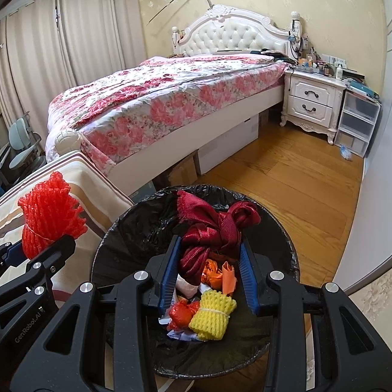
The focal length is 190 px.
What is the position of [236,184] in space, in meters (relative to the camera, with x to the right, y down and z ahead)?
(0.236, -0.068, 1.067)

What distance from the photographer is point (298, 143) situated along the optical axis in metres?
1.279

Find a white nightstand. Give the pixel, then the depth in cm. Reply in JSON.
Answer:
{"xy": [312, 99], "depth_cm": 111.0}

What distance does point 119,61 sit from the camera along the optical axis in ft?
6.985

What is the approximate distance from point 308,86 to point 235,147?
0.806m

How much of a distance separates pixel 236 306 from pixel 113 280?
176 mm

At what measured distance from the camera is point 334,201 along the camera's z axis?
84.3 cm

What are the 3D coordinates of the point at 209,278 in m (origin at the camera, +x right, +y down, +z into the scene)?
(0.019, 0.130, 0.271)

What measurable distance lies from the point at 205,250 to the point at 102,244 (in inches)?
7.83

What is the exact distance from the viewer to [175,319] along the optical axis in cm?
22.0

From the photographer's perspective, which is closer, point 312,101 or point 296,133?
point 312,101

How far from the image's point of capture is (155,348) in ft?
0.562

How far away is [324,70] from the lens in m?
1.017

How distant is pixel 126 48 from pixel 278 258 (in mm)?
3246

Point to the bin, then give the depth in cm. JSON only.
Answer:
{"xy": [137, 217], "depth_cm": 28.2}

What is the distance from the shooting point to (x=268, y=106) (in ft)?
4.075

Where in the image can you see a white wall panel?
(390, 150)

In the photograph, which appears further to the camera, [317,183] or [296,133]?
[296,133]

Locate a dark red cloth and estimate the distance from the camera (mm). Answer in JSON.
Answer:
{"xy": [216, 228], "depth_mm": 108}

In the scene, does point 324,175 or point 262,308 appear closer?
point 262,308

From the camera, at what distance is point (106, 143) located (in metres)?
0.587

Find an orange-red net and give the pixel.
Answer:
(49, 214)
